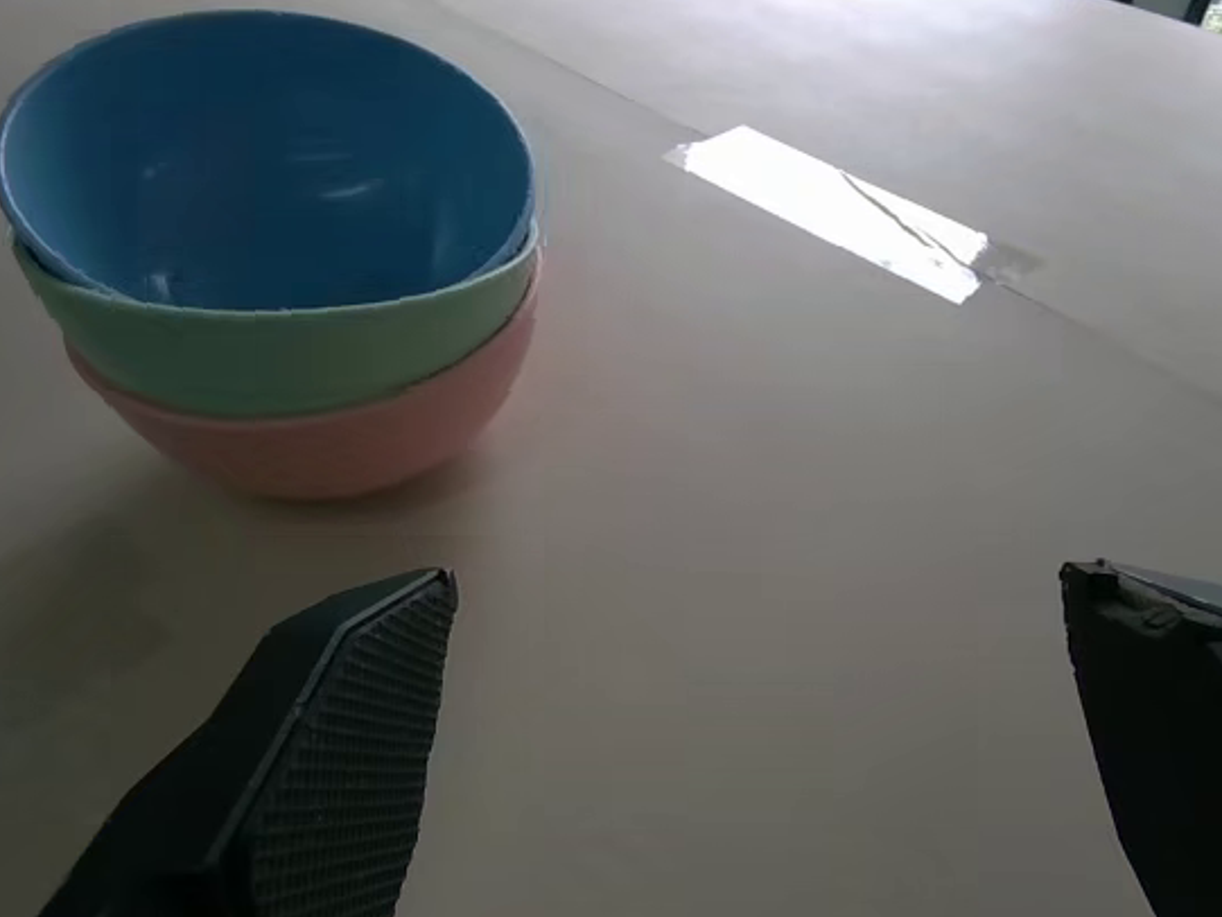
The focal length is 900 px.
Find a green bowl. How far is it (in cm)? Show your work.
Pixel: (283, 346)
Edges: (64, 331), (509, 318)
Apparent size = √((509 - 64)² + (331 - 318)²) = 445 px
Physical size ≈ 10.3 cm
Depth = focal length × physical size / apparent size = 900 × 10.3 / 445 = 20.8 cm
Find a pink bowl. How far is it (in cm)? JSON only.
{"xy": [328, 443], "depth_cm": 22.4}
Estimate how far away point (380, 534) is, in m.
0.261
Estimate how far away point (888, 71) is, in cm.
55.4
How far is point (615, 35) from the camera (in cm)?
56.7
